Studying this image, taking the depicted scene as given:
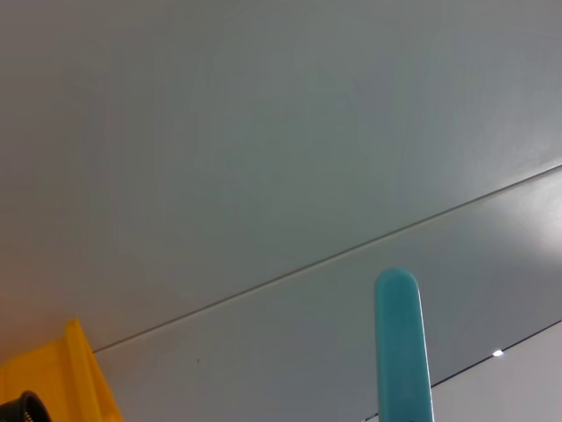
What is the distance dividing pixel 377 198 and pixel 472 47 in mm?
161

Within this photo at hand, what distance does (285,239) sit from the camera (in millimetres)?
526

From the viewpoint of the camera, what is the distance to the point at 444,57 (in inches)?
18.86

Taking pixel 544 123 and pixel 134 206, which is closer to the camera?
pixel 134 206

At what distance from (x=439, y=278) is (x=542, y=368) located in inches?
14.59

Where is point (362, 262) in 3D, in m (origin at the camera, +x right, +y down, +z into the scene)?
(0.089, 0.057, 0.599)

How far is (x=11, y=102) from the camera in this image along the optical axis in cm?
34.8

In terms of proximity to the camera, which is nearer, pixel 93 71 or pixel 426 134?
pixel 93 71

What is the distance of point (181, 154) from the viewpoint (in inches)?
16.57

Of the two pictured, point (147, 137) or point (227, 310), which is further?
point (227, 310)

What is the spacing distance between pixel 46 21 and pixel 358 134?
0.873ft

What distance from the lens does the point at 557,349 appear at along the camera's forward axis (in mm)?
937

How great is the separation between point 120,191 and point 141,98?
0.08 metres

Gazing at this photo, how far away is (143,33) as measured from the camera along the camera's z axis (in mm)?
357

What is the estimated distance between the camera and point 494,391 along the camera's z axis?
900mm

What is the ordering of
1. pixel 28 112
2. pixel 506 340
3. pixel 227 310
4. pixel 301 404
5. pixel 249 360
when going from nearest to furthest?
pixel 28 112, pixel 227 310, pixel 249 360, pixel 301 404, pixel 506 340

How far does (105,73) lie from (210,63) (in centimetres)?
7.2

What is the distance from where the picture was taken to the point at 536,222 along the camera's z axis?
0.72m

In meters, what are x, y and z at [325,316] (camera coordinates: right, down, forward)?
(0.052, 0.124, 0.639)

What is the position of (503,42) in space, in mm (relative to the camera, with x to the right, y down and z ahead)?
(201, -152, 499)

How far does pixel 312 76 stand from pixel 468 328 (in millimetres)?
538

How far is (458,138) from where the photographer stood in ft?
1.80

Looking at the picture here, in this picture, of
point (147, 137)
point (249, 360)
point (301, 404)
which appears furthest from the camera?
point (301, 404)
